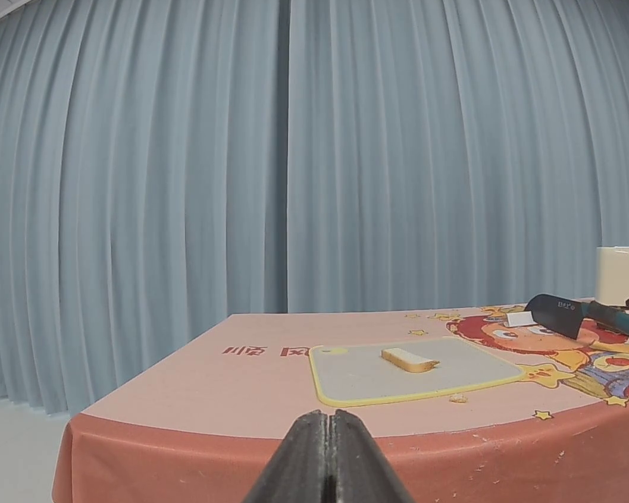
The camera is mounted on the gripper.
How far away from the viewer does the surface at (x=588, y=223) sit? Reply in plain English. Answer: It's 1.26 m away.
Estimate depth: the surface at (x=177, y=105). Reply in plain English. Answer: 1.33 m from the camera.
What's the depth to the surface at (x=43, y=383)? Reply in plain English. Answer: 1.38 m from the camera.
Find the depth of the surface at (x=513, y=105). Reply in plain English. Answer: The camera is 1.28 m from the surface at (x=513, y=105).
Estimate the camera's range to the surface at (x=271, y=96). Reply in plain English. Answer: 1.29 m.
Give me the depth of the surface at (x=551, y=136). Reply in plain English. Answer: Estimated at 1.27 m.
